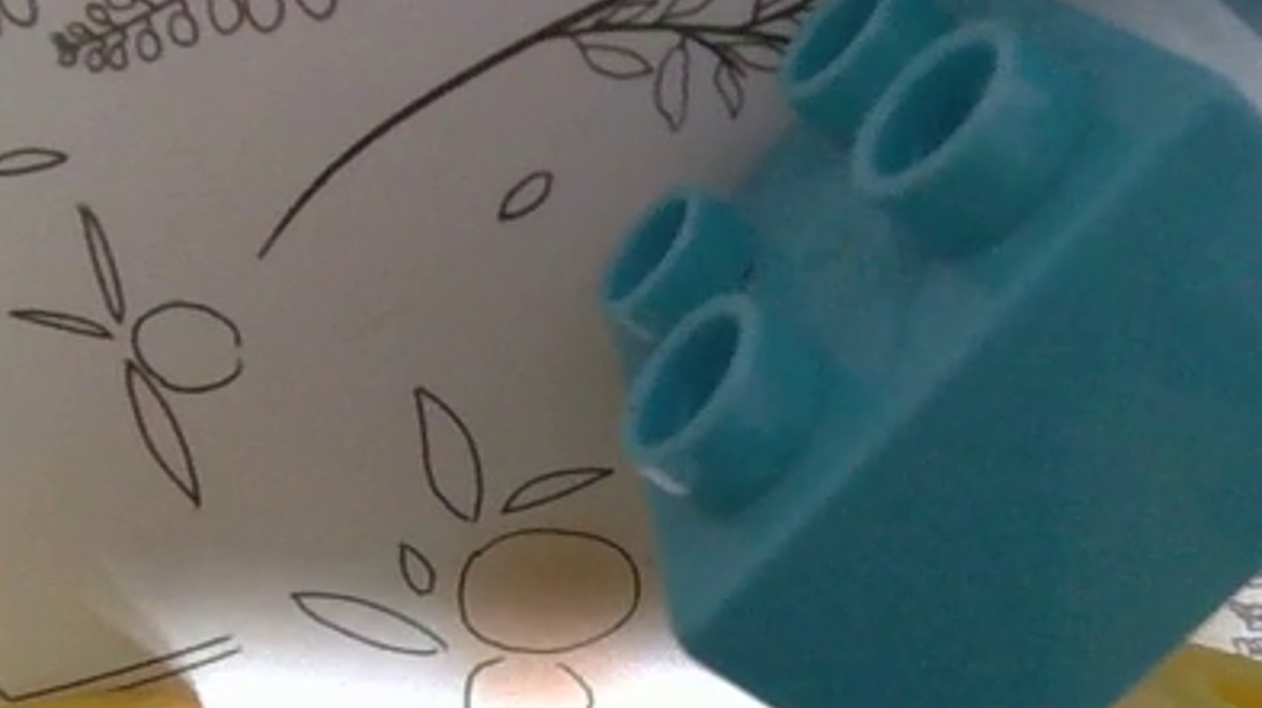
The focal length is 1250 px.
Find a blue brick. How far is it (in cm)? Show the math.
Location: (1013, 437)
Endpoints: (700, 662), (1234, 100)
Span in pixels = √((1234 - 700)² + (662 - 100)²) = 775 px
Physical span ≈ 3.1 cm
Depth = focal length · physical span / span in pixels = 1250 · 3.1 / 775 = 5.0 cm
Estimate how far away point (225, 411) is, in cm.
8.1
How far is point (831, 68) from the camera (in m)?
0.065
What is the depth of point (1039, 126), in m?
0.050
